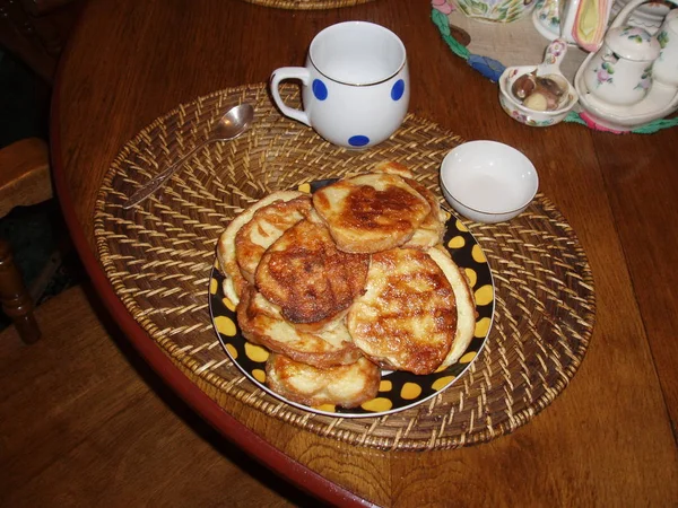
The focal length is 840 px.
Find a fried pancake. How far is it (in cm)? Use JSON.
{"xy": [405, 312], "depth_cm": 55.7}
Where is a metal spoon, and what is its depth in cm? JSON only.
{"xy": [217, 133], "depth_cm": 68.8}
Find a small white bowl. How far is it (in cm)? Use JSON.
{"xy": [488, 181], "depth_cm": 67.5}
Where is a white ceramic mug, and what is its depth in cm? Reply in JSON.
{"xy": [350, 85], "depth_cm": 61.6}
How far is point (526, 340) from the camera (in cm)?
60.1
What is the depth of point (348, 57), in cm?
68.6
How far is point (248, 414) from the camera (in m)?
0.55
